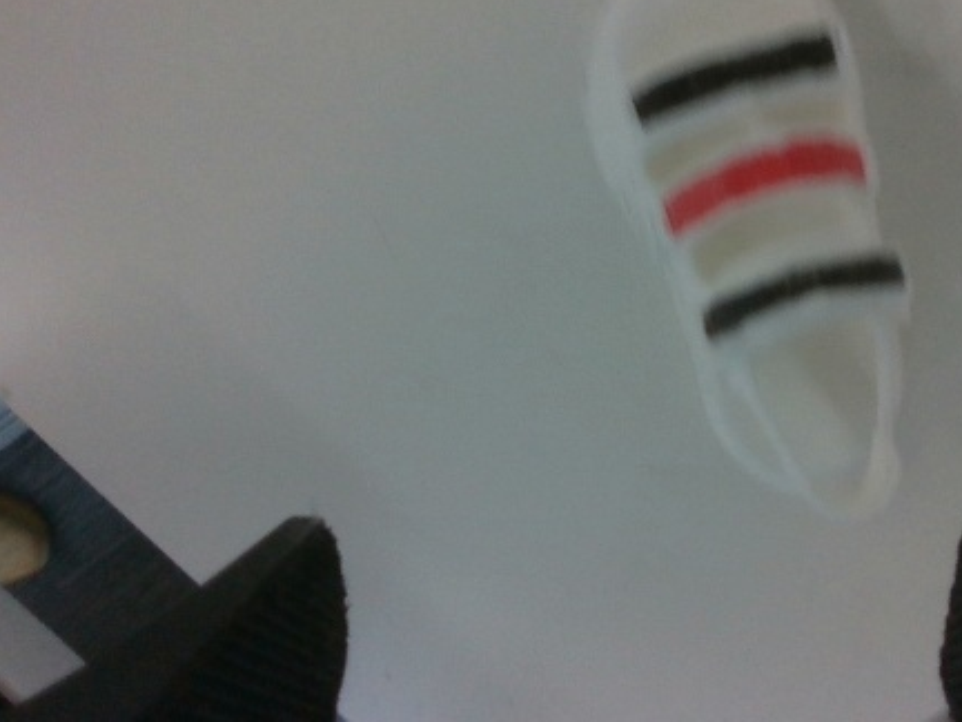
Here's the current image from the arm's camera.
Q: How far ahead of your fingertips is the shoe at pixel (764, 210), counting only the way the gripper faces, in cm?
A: Ignoring sideways offset, the shoe at pixel (764, 210) is ahead of the fingertips along the tool axis by 8.5 centimeters.
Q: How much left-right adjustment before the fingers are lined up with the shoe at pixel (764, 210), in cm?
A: To be in line with the shoe at pixel (764, 210), the fingertips should slide 2.5 centimeters to the right.
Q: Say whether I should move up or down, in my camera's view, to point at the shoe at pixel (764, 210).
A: In this camera frame, the fingers aim at the shoe at pixel (764, 210) once they move up.
